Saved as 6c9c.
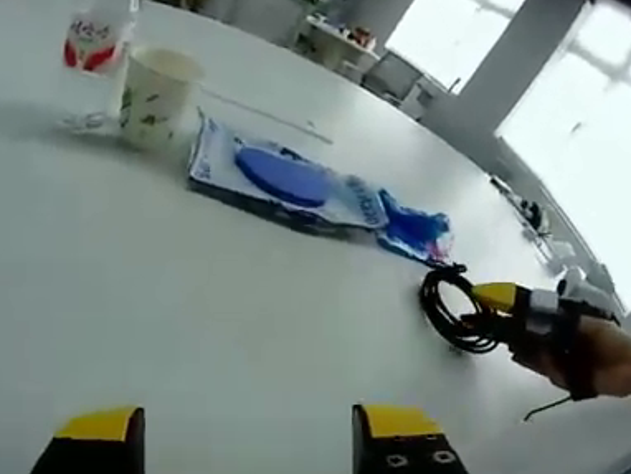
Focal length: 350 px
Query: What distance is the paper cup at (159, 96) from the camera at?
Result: 9.5 inches.
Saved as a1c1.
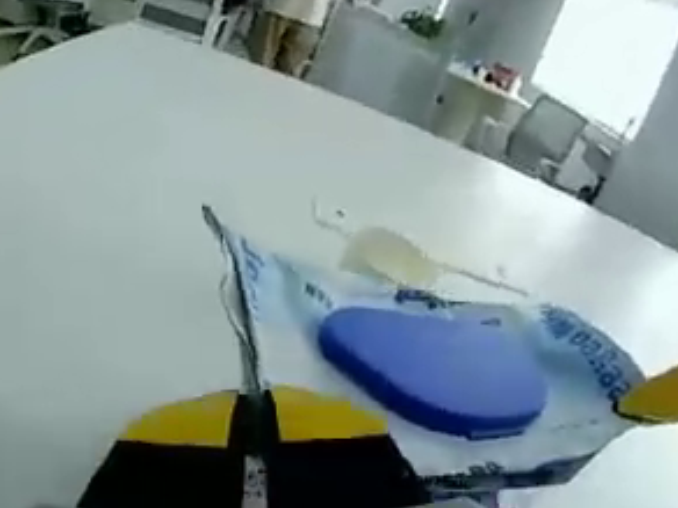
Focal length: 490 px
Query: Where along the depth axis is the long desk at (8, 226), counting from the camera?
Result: 12.0 inches.
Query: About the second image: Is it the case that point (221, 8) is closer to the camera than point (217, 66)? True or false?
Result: False.
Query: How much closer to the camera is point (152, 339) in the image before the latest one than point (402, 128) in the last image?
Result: 33.9 inches.
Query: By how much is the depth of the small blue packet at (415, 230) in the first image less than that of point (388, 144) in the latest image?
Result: 17.5 inches.
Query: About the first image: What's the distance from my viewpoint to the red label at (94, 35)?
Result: 7.5 inches.
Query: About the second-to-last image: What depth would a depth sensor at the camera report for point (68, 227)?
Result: 7.3 inches.
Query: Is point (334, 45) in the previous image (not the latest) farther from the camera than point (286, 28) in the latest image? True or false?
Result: True.
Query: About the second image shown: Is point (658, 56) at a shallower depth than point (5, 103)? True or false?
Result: False.
